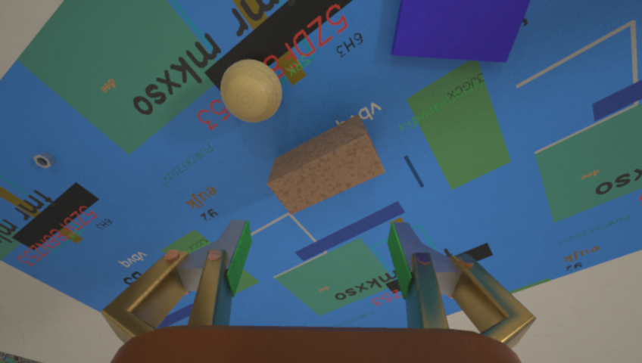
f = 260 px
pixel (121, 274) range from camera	26 centimetres
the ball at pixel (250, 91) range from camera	13 centimetres
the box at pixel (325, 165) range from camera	15 centimetres
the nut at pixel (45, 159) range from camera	19 centimetres
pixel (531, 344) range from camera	33 centimetres
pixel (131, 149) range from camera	19 centimetres
